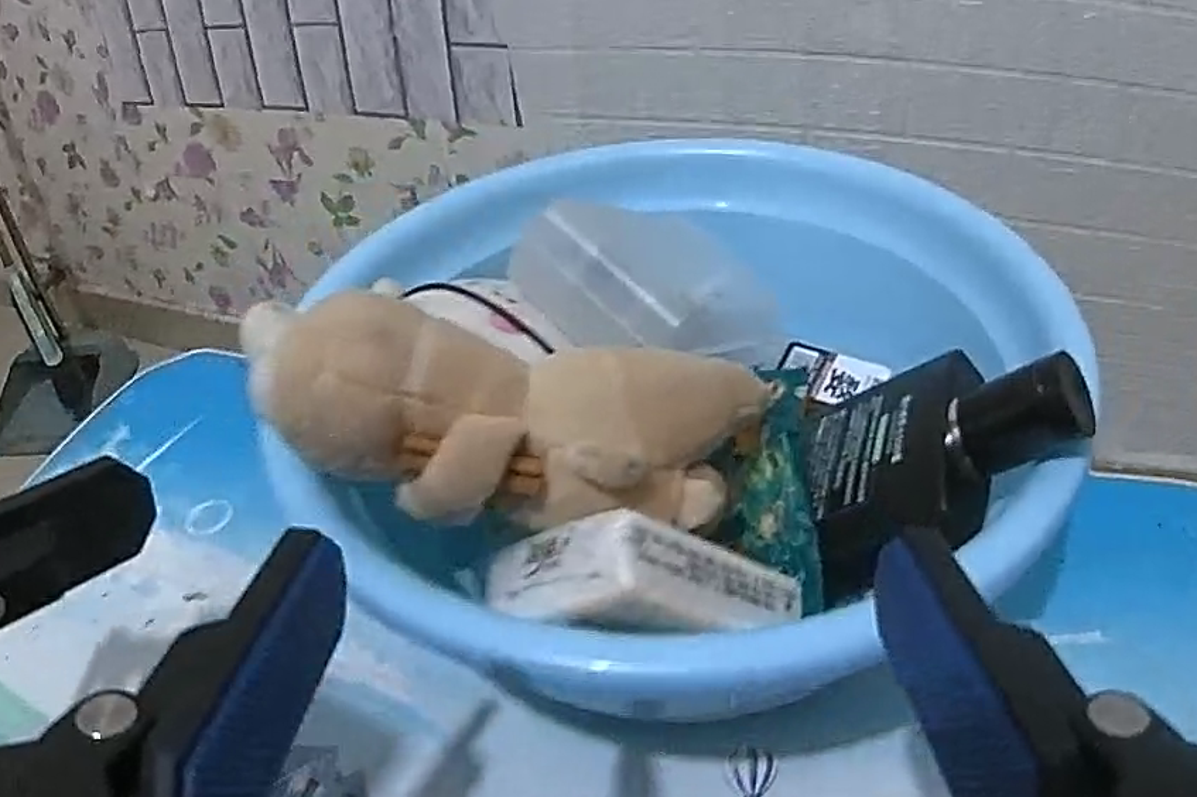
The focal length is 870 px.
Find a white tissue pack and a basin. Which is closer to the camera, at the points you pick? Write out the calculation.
White tissue pack: pixel (643, 573), depth ≈ 17.0 cm
Basin: pixel (1046, 315), depth ≈ 24.4 cm
Depths: 17.0 < 24.4
Closer to the camera: white tissue pack
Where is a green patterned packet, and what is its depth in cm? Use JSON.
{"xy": [770, 492], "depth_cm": 21.7}
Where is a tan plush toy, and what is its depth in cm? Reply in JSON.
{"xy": [481, 407], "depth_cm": 18.5}
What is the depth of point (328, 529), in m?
0.20
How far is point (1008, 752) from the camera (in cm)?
6.9
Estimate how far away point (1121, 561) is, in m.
0.27
